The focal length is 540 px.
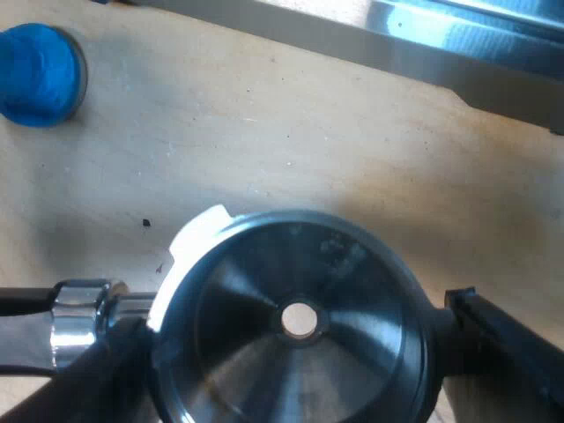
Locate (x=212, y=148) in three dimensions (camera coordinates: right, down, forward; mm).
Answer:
(-37, -35, 260)

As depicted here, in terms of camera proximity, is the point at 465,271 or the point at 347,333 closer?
the point at 347,333

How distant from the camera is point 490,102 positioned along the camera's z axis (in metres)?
0.216

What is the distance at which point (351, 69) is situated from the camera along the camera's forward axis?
0.246 m

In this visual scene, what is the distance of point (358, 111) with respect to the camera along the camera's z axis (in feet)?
0.805

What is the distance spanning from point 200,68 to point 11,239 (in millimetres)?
134

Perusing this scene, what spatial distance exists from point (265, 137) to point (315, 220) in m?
0.148

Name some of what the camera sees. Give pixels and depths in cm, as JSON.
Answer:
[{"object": "metal holder", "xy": [352, 264], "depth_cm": 12.7}, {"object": "blue tamper", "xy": [35, 75], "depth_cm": 25.3}, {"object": "wooden table", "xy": [264, 132], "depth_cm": 25.5}]

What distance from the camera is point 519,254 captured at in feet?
0.764

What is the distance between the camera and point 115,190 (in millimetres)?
271

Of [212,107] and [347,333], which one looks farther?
[212,107]

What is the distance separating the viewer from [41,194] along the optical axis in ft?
0.918

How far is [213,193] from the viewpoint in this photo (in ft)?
0.855

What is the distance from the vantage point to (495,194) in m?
0.234

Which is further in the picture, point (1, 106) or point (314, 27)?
point (1, 106)

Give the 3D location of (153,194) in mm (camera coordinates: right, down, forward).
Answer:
(-67, -13, 267)

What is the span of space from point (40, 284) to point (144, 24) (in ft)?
0.467

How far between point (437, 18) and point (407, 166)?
0.073m
